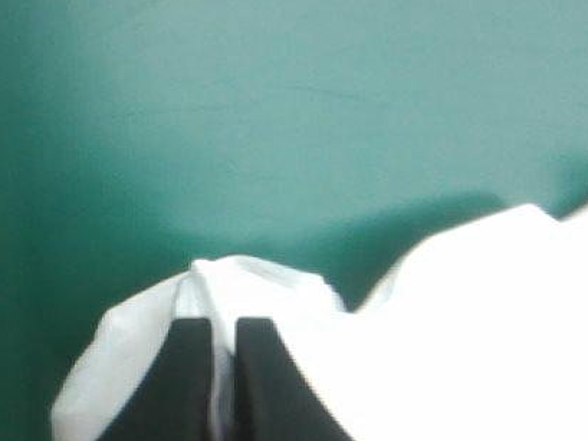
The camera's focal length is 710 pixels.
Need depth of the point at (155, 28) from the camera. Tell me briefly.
About 19.3 centimeters.

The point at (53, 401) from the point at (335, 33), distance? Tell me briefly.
I'd say 13.6 centimeters.

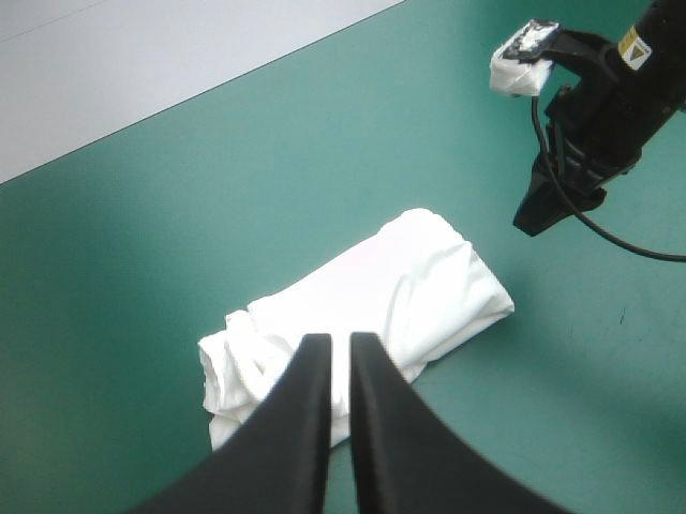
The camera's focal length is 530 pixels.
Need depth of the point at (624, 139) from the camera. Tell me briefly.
About 35.2 centimeters.

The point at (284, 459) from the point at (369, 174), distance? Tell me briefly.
I'd say 55.4 centimeters.

